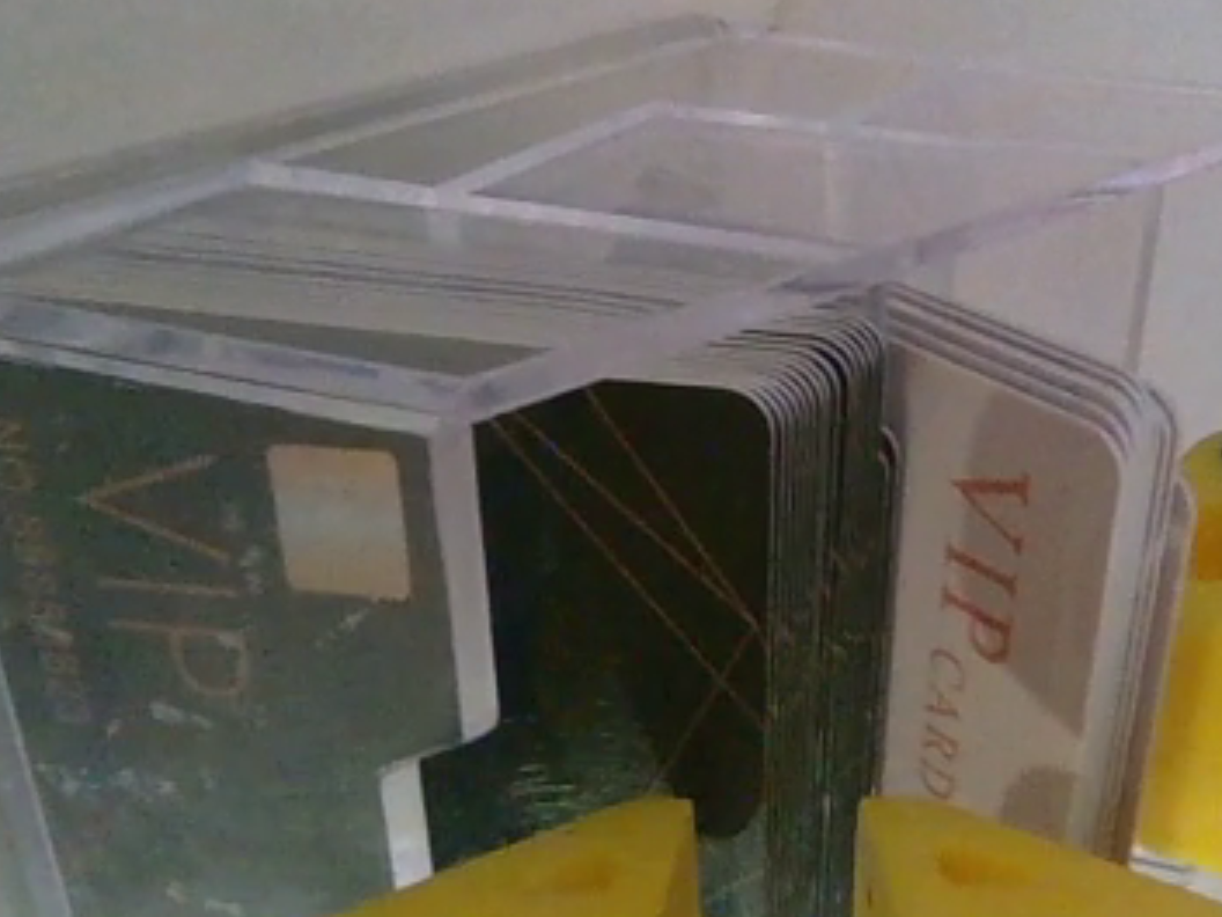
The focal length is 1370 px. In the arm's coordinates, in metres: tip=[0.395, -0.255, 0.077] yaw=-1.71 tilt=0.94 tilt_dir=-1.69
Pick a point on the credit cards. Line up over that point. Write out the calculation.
Credit cards: at (685, 533)
Going straight down, the gripper lands at: (741, 844)
Error right in the picture ≈ 0.001 m
Error up in the picture ≈ 0.023 m
Picture right, in the arm's axes = (cos(yaw), sin(yaw)) = (cos(-1.71), sin(-1.71)) = (-0.139, -0.990)
Picture up, in the arm's axes = (-sin(yaw), cos(yaw)) = (0.990, -0.139)
Move = error right × picture right + error up × picture up = 0.001 × (-0.139, -0.990) + 0.023 × (0.990, -0.139) = (0.023, -0.004) m
Target = tip + move = (0.395, -0.255) + (0.023, -0.004) = (0.418, -0.259) m
Length of the move = √(0.023² + (-0.004)²) = 0.023 m
Already lined up (within 0.02 m)? 0.023 ≥ 0.02, so no
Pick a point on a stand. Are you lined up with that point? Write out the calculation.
Stand: at (685, 116)
Going straight down, the gripper lands at: (741, 844)
Error right in the picture ≈ 0.053 m (measured in the arm's xy plane; from this camera angle, the point appears left of the landing spot)
Error up in the picture ≈ 0.034 m
Picture right, in the arm's axes = (cos(yaw), sin(yaw)) = (cos(-1.71), sin(-1.71)) = (-0.139, -0.990)
Picture up, in the arm's axes = (-sin(yaw), cos(yaw)) = (0.990, -0.139)
Move = error right × picture right + error up × picture up = 0.053 × (-0.139, -0.990) + 0.034 × (0.990, -0.139) = (0.026, -0.057) m
Target = tip + move = (0.395, -0.255) + (0.026, -0.057) = (0.421, -0.312) m
Length of the move = √(0.026² + (-0.057)²) = 0.063 m
Lined up (within 0.02 m)? 0.063 ≥ 0.02, so no
